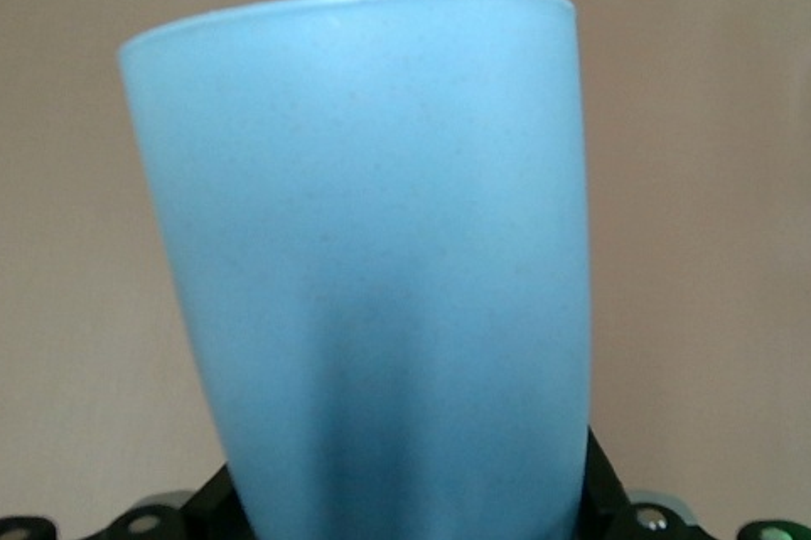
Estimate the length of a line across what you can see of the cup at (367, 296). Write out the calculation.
Real size ≈ 6.4 cm
Edge pixels: (183, 306), (589, 286)
Size in the image = √((589 − 183)² + (306 − 286)²) = 406 px
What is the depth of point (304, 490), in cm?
9.9
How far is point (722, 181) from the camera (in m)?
0.580
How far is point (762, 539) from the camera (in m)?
0.103
